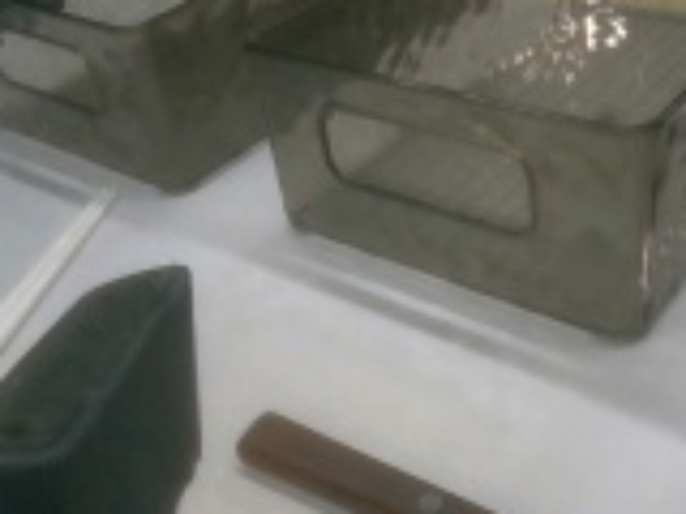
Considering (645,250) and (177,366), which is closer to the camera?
(177,366)

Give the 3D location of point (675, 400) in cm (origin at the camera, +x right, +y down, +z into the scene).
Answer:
(9.7, 4.2, 26.5)

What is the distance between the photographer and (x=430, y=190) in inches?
14.54

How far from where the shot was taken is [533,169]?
26.9 centimetres

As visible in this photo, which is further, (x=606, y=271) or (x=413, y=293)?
(x=413, y=293)

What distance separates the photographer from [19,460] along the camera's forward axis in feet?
0.221

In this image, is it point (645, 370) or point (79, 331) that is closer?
point (79, 331)

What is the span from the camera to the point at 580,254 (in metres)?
0.277

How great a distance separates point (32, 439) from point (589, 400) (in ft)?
0.734

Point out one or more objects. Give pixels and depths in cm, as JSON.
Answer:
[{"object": "knives", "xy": [413, 507], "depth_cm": 23.6}]

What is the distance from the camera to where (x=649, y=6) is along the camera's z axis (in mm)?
491

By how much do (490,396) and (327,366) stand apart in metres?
0.054

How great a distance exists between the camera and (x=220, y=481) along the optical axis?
10.47 inches

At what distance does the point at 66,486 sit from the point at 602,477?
0.204 metres

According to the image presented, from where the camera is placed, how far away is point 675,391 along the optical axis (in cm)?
26.8

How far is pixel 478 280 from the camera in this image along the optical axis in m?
0.313

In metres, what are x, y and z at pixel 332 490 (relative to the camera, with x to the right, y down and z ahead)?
(-0.002, 0.062, 0.248)

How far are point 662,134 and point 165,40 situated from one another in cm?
20.3
